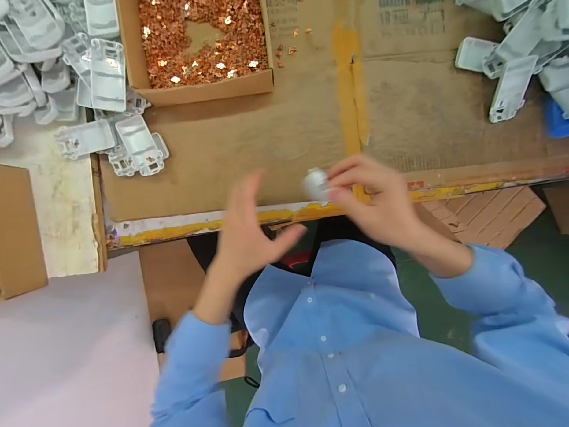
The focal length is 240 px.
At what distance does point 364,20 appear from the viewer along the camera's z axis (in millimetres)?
410

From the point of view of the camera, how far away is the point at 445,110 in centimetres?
42.5

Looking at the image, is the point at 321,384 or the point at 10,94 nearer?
the point at 321,384

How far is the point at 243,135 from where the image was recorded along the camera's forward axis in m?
0.429

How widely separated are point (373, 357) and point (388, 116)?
377 millimetres

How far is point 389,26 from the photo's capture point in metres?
0.411

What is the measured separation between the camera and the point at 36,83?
368mm

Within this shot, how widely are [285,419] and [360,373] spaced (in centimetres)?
11.1

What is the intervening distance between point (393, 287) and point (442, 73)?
42.2 cm

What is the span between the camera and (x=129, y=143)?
0.408 meters

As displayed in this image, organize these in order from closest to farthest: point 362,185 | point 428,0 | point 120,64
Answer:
point 362,185, point 120,64, point 428,0

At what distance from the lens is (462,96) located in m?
0.422

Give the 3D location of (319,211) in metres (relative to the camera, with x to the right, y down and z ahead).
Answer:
(0.064, -0.004, 0.442)

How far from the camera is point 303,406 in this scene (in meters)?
0.300

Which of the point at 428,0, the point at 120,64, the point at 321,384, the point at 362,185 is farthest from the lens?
the point at 428,0

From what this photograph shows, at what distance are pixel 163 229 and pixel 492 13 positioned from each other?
0.636m

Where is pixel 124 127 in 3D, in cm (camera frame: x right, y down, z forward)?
(-26.4, -14.3, 40.5)

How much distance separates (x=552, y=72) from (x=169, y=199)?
0.645 metres

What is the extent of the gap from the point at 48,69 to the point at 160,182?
230 millimetres

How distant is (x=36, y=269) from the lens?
1.316 ft

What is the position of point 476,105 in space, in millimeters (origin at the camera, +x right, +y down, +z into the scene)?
(331, -185, 422)

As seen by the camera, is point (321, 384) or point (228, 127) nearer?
point (321, 384)

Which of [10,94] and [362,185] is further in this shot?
[10,94]
